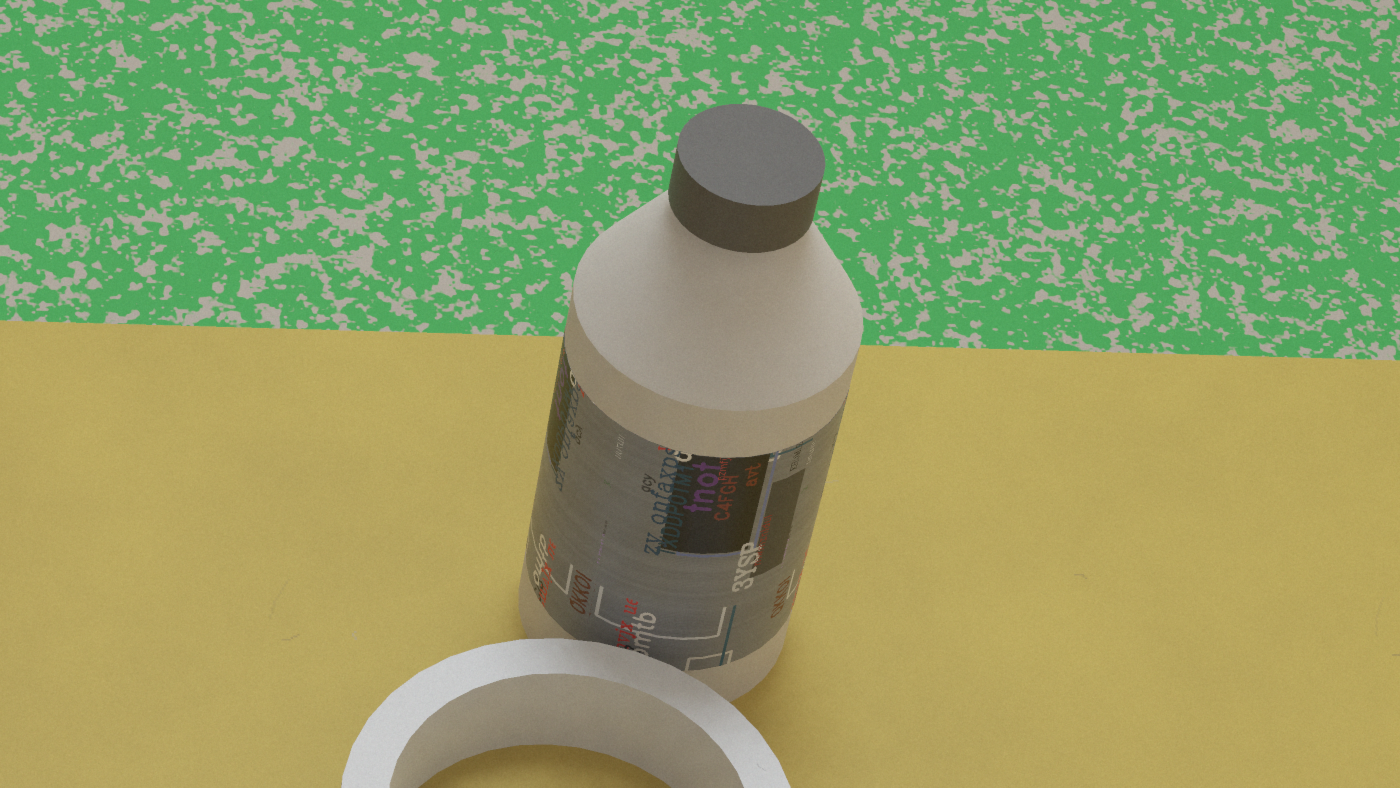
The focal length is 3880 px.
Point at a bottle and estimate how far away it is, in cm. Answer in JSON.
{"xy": [696, 410], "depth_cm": 78.6}
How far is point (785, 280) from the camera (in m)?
0.783
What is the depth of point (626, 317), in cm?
78.8
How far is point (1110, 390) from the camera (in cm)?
94.7
